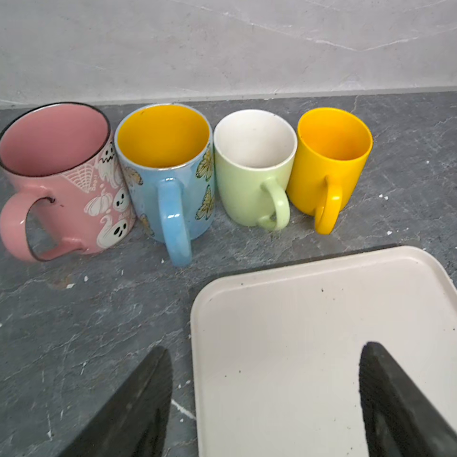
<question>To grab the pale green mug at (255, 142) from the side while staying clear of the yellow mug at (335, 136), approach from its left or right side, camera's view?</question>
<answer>left</answer>
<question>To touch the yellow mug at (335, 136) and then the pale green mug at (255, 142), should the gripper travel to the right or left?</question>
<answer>left</answer>
